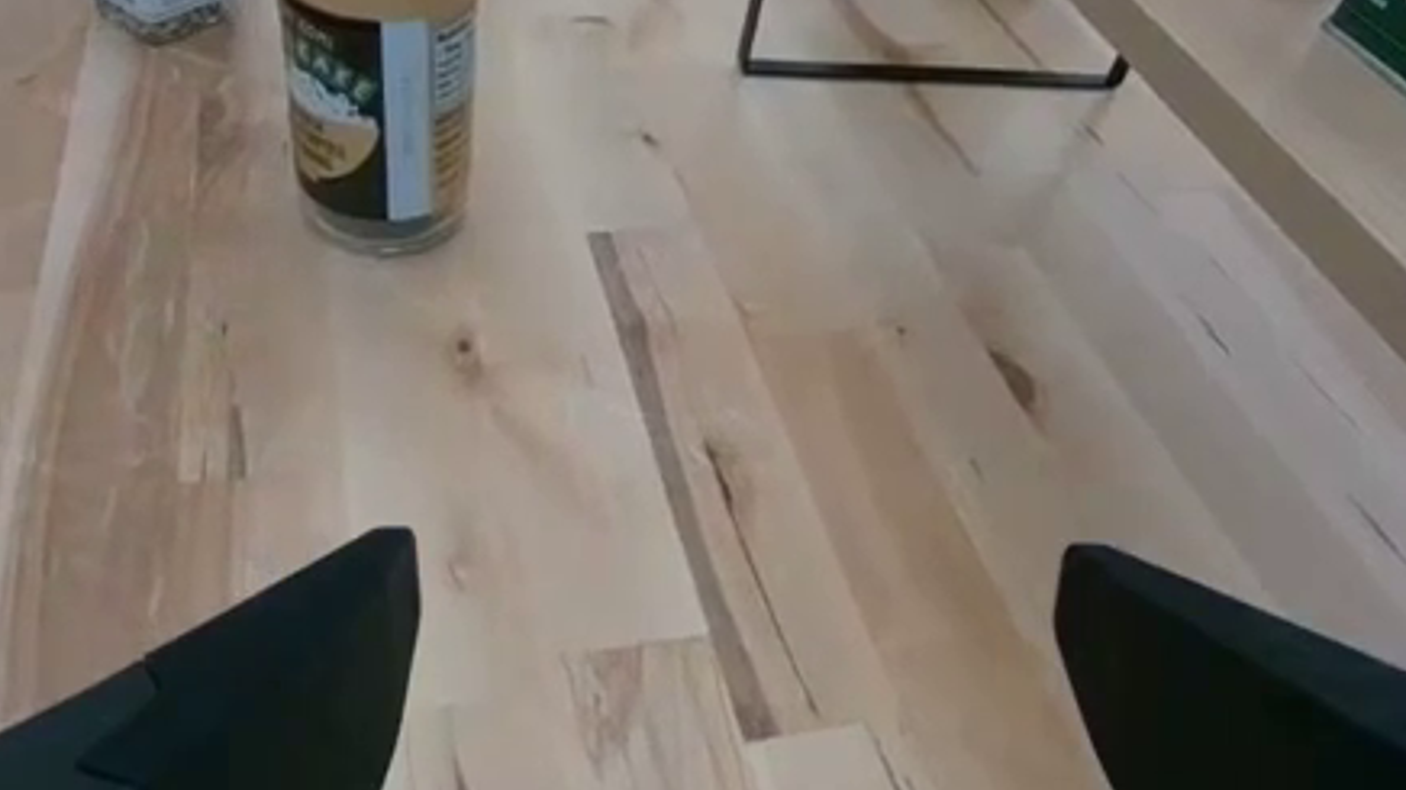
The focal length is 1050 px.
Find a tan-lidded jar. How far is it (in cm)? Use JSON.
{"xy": [378, 49], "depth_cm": 29.9}
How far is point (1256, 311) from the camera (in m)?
0.417
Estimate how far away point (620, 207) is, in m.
0.397
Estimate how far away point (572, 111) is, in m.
0.436
